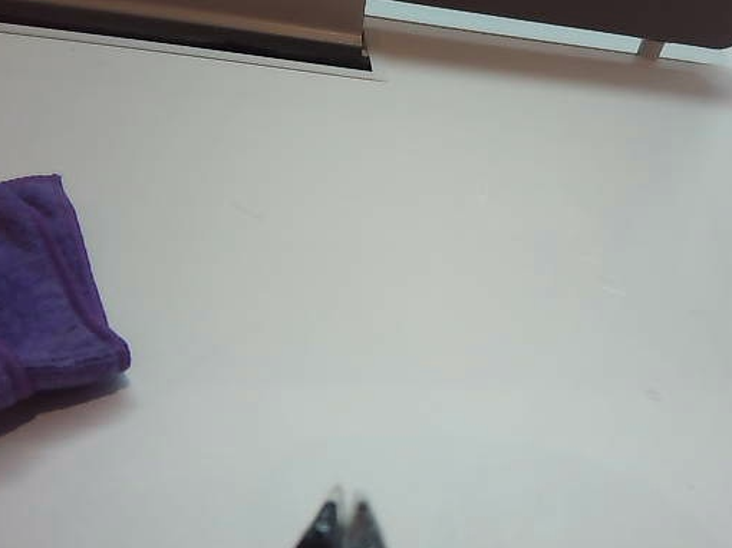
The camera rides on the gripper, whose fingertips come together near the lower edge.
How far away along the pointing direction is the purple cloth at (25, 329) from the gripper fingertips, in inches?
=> 5.6
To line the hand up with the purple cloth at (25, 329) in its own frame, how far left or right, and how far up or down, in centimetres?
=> left 14.0, down 6.4
